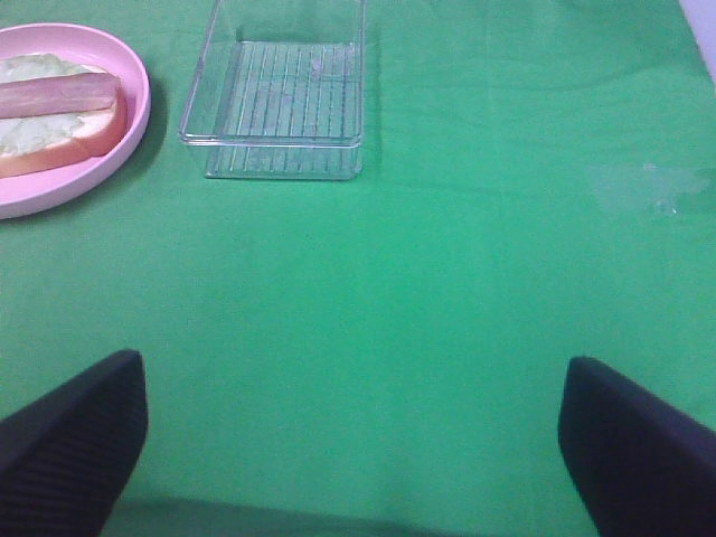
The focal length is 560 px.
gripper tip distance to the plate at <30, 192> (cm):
38.8
